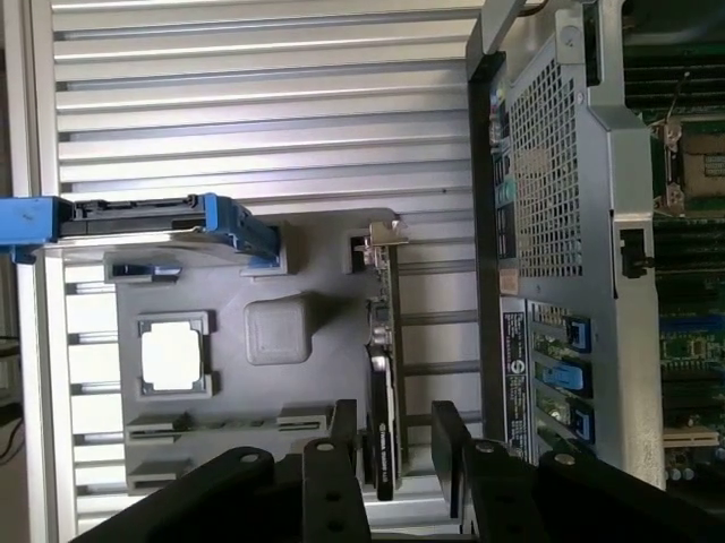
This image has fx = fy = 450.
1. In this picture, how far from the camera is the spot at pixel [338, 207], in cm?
34.8 cm
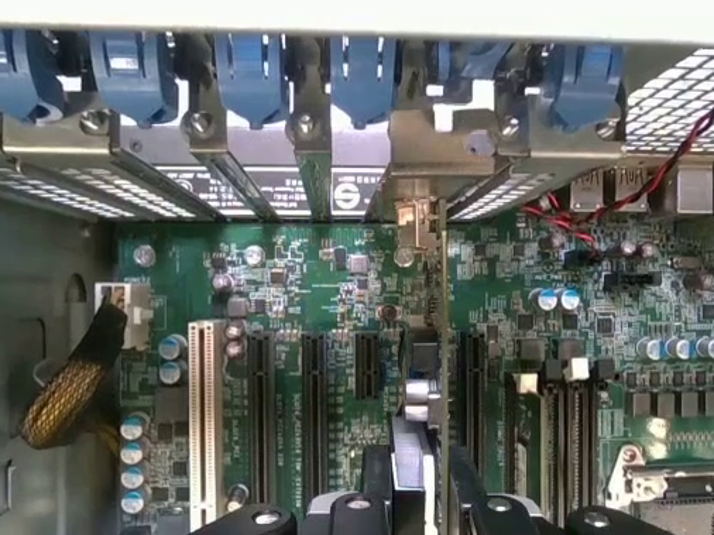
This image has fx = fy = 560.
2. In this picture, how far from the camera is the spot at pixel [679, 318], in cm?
22.4 cm
